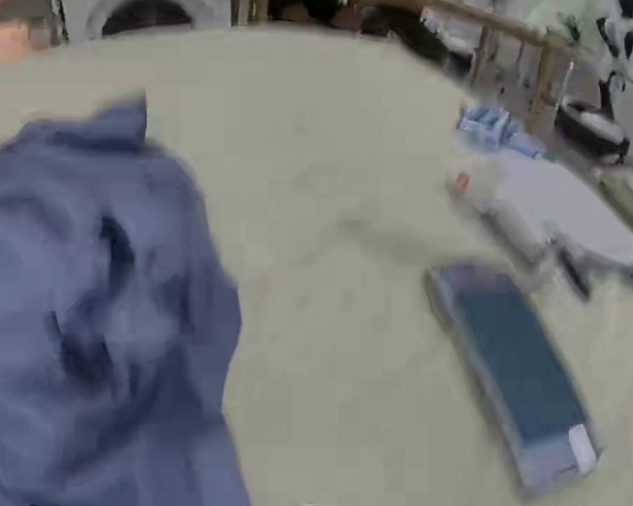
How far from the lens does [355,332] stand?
9.23 inches

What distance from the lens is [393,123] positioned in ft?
1.721

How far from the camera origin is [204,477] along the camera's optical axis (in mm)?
144

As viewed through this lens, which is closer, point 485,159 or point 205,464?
point 205,464

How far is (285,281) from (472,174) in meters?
0.235

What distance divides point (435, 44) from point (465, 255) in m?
2.290

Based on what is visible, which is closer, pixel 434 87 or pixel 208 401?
pixel 208 401

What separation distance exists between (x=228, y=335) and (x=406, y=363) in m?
0.103

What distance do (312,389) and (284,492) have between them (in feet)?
0.184

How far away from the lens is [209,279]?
0.229 m

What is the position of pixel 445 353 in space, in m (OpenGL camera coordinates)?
(0.081, -0.056, -0.237)

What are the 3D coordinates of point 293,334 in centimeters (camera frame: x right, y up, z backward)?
(-1.2, -4.5, -22.3)

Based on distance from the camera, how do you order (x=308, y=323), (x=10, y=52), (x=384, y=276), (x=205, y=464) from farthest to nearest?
(x=10, y=52)
(x=384, y=276)
(x=308, y=323)
(x=205, y=464)

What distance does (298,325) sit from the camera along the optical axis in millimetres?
228

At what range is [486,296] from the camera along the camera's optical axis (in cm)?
27.5

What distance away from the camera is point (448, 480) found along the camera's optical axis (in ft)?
0.575

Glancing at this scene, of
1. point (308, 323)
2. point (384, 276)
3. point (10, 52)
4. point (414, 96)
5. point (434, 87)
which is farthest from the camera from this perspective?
point (10, 52)

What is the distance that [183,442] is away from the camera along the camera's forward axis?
6.08 inches

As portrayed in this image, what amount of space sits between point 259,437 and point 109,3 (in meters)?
1.507

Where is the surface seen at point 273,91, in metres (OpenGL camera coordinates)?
(-0.047, 0.225, -0.539)

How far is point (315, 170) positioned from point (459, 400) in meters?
0.237

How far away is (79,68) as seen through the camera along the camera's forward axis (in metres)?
0.600

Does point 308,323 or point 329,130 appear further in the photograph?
point 329,130
